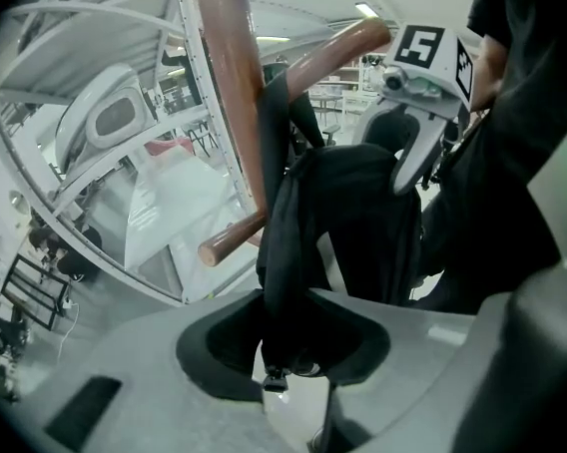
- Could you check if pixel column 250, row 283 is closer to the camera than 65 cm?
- no
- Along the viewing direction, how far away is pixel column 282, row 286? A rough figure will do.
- 8 cm
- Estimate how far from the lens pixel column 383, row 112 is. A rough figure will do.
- 14 cm
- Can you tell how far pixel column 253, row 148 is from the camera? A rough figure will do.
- 11 cm
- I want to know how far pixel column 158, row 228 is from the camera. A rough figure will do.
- 56 cm
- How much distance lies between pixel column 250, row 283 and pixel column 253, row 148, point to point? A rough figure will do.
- 106 cm
